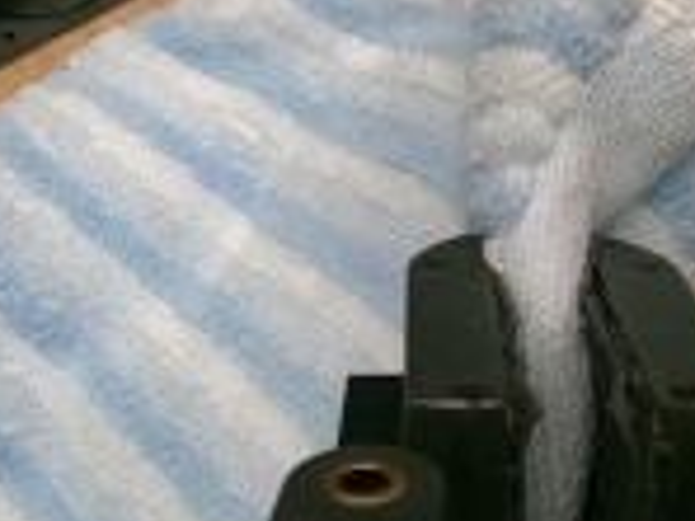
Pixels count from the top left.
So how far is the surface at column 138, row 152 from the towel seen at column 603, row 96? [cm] approx 9.4 cm
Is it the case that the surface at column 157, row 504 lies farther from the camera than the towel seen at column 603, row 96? yes
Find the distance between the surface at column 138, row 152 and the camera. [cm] Depth: 17.5 cm.
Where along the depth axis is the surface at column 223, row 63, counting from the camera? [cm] Maybe 18.1 cm.
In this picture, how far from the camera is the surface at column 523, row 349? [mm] About 92 mm from the camera.
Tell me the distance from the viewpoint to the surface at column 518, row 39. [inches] Depth: 4.4 in.
